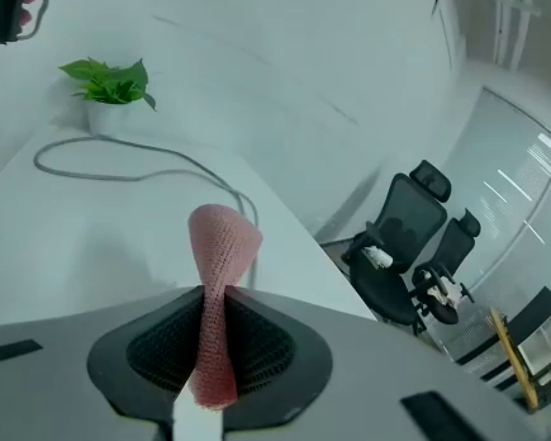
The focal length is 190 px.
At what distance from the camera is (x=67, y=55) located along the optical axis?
0.503 ft

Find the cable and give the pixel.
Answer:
(128, 179)

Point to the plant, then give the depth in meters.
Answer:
(110, 83), 0.216 meters

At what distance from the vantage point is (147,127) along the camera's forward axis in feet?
1.29

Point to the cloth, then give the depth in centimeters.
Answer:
(221, 243), 11.4 centimeters

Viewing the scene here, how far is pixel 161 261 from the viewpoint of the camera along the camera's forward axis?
204 mm

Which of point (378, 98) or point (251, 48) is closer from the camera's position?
point (251, 48)

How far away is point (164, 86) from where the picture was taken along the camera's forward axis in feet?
1.15

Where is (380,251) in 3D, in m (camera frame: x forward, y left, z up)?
(1.369, -0.754, -0.230)

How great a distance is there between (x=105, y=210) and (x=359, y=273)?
1.23 meters

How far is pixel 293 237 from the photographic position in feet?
1.33

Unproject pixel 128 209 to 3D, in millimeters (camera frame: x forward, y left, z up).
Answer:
(222, 209, 10)

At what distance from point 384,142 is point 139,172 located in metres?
1.45

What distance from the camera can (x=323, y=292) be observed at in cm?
33.1

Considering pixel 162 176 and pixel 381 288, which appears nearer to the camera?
pixel 162 176

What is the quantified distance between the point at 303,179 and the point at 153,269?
0.88 metres

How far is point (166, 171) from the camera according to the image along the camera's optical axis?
33.4cm

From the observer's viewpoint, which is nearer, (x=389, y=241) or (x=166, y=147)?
(x=166, y=147)

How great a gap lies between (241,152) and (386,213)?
1.14 m

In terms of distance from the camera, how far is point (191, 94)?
1.335 feet
